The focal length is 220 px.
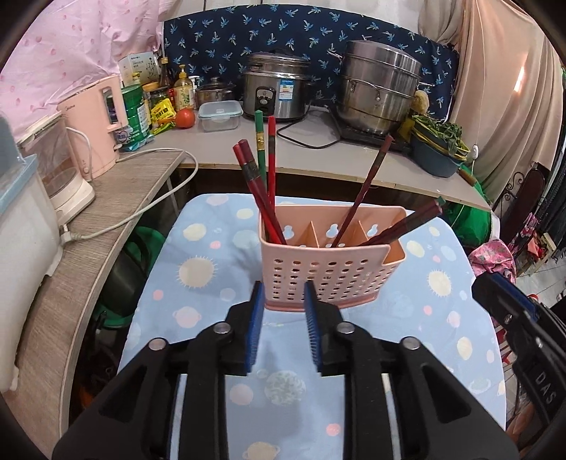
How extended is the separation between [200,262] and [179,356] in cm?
30.1

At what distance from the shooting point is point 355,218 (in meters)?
0.262

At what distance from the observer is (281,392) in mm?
216

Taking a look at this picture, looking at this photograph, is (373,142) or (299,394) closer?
(299,394)

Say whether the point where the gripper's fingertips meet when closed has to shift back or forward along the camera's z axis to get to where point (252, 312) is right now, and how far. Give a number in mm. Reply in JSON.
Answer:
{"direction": "back", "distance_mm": 40}

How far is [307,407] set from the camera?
203 millimetres

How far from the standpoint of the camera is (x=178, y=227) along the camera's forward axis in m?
0.400

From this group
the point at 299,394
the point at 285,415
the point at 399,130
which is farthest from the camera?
the point at 399,130

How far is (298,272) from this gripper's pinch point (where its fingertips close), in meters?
0.104

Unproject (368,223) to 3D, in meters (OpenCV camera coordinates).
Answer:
(0.111, -0.008, 0.271)

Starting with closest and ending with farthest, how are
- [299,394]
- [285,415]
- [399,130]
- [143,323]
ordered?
[285,415], [299,394], [143,323], [399,130]

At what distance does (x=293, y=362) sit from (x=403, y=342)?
229mm

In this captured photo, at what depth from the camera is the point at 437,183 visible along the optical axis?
0.567 meters

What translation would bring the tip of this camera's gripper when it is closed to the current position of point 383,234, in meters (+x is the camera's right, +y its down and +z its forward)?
(0.103, -0.029, 0.076)

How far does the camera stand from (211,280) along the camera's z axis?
1.065ft

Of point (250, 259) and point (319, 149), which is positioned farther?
point (319, 149)

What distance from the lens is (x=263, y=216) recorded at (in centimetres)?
23.1

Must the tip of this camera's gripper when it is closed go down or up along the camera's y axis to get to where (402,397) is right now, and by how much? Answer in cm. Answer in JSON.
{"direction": "down", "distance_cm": 2.0}

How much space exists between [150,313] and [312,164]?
1.566 ft

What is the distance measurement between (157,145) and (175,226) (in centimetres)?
35.5

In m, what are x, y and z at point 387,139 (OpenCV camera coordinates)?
(0.113, -0.098, 0.203)

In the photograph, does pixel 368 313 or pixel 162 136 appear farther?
pixel 162 136

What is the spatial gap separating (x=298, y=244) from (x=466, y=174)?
2.787 feet

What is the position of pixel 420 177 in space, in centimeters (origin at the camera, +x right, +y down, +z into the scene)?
(42.6, -16.2, 57.0)

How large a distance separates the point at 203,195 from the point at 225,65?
2.489 ft

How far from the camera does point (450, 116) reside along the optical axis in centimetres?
71.6

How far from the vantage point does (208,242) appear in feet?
1.242
